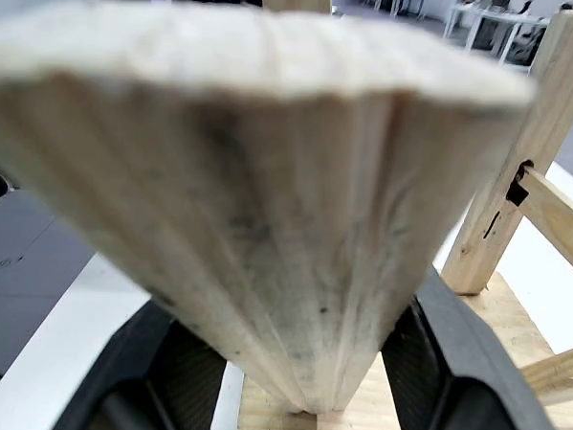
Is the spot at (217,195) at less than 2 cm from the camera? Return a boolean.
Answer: False
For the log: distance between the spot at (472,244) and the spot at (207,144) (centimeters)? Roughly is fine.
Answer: 24
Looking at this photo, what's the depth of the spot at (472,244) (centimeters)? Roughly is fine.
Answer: 22
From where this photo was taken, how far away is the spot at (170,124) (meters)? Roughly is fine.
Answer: 0.03
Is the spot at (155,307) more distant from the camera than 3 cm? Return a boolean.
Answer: True
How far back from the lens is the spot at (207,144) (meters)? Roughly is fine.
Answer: 0.03
